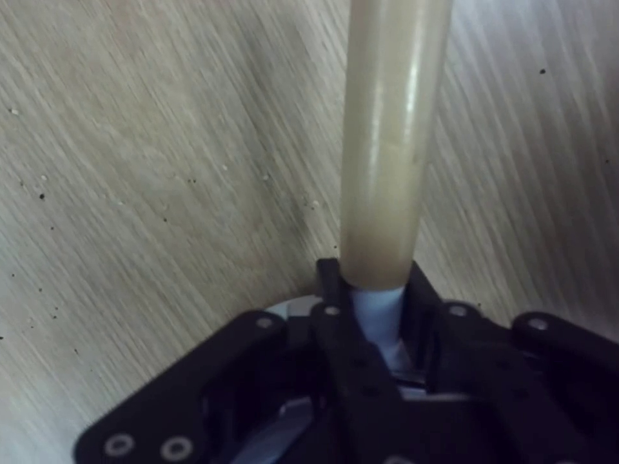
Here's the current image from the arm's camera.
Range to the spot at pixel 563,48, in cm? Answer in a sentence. The spot at pixel 563,48 appears at a camera distance of 20.0cm.
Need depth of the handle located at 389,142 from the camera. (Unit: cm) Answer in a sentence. The distance between the lens and the handle located at 389,142 is 12.0cm.
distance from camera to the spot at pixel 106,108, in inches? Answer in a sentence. The camera sees the spot at pixel 106,108 at a depth of 7.8in.
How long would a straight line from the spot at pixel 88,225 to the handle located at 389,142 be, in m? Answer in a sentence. The Euclidean distance from the spot at pixel 88,225 to the handle located at 389,142 measures 0.151m.
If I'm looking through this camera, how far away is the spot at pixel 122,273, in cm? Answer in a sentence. Along the camera's viewing axis, the spot at pixel 122,273 is 21.6cm out.
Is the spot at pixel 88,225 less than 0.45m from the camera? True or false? True
